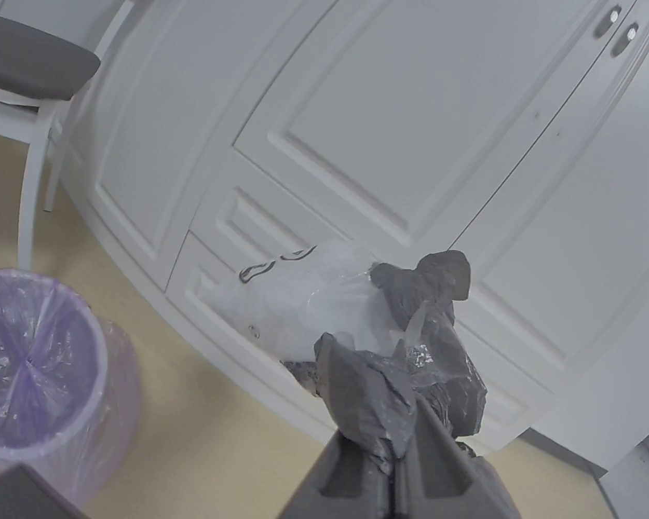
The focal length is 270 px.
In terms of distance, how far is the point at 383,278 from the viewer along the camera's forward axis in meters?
0.124

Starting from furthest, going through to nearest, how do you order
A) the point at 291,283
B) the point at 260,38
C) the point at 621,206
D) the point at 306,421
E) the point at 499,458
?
the point at 499,458, the point at 306,421, the point at 260,38, the point at 621,206, the point at 291,283

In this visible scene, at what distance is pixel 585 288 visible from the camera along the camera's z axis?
322 millimetres

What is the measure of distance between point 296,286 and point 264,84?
425 millimetres

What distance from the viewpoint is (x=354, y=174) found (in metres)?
0.404

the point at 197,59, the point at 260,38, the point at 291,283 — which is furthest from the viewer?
the point at 197,59

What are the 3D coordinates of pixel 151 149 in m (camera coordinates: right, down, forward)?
(-0.378, -0.225, 0.517)

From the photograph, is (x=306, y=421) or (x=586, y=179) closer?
(x=586, y=179)

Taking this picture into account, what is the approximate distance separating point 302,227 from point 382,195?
139mm

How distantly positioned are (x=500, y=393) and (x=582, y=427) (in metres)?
1.260

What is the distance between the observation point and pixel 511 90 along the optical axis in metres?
0.297

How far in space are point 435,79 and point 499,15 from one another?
0.540 ft

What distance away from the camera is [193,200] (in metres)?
0.505

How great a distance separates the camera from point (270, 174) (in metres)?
0.444

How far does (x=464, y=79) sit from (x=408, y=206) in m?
0.218

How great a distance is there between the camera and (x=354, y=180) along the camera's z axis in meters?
0.406

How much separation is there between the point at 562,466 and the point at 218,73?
87.34 inches

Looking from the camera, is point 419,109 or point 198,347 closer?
point 419,109

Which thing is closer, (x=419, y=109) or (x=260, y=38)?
(x=419, y=109)

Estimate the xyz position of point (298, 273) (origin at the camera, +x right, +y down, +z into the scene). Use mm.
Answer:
(-13, 7, 139)

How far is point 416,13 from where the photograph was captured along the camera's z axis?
0.311 metres

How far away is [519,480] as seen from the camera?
0.729 meters

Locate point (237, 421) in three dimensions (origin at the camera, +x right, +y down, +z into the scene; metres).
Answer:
(-0.199, 0.341, 0.530)
